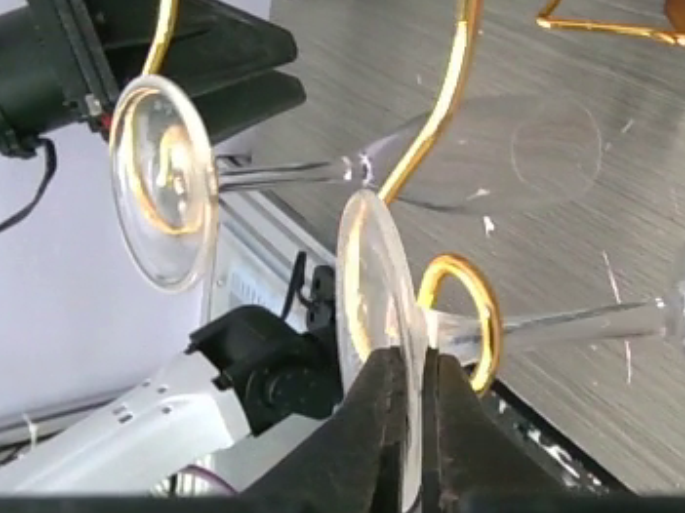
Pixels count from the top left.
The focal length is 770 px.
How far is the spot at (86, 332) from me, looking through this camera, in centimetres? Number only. 85.5
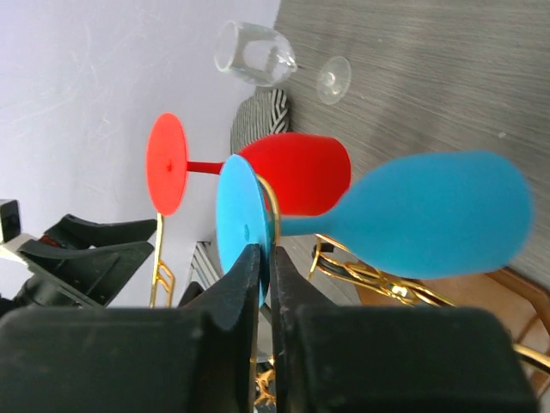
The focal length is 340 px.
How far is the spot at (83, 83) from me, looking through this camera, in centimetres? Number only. 58.4
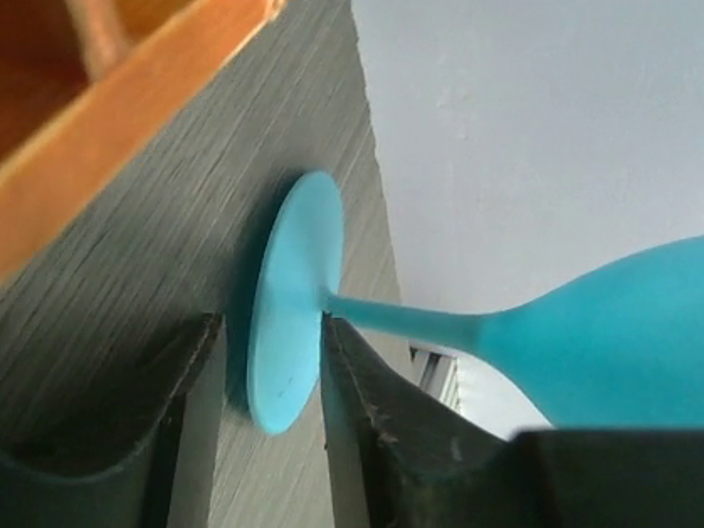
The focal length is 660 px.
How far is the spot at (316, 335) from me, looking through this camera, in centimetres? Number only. 21.0
